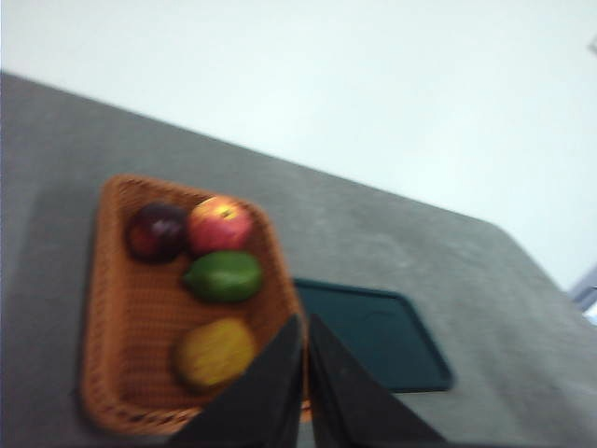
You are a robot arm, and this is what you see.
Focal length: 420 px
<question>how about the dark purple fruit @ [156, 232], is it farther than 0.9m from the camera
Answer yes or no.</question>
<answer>no</answer>
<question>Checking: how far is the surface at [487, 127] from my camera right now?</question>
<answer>0.971m</answer>
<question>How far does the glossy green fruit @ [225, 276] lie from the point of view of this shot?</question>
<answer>0.434m</answer>
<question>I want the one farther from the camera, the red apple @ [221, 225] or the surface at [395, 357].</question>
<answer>the surface at [395, 357]</answer>
